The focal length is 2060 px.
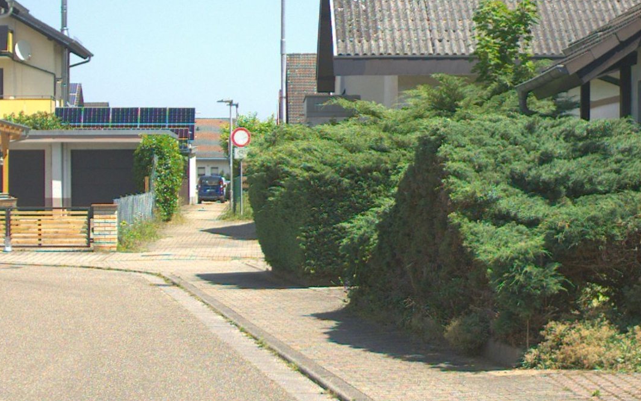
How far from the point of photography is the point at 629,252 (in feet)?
51.2

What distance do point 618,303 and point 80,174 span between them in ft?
155

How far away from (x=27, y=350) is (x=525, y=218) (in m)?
4.46

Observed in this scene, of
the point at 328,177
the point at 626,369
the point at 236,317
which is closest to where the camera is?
the point at 626,369

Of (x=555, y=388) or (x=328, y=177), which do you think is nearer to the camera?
(x=555, y=388)

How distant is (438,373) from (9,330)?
552 centimetres

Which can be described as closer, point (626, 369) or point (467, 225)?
point (626, 369)

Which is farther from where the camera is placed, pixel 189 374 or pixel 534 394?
pixel 189 374

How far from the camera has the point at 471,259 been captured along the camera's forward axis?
58.2 feet

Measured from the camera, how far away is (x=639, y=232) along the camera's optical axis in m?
15.5

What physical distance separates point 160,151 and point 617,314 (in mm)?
42948

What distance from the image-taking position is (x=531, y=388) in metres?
14.6

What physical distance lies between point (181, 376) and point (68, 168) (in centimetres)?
4898

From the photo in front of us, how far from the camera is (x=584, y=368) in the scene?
15562 millimetres

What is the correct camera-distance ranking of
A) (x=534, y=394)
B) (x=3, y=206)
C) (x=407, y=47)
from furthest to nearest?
1. (x=3, y=206)
2. (x=407, y=47)
3. (x=534, y=394)

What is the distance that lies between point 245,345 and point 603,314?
162 inches

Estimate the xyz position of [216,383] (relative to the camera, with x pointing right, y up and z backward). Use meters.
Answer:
(-0.77, -1.35, -15.26)

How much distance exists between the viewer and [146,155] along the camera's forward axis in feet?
212

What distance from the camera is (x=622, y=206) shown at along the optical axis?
1765 centimetres

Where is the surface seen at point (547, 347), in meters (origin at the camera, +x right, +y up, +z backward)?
(1.73, -1.12, -15.74)

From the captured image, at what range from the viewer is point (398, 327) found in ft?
66.1

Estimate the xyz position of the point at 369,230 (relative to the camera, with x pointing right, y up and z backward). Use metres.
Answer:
(0.52, -0.32, -21.79)

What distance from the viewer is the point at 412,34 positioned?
148 feet
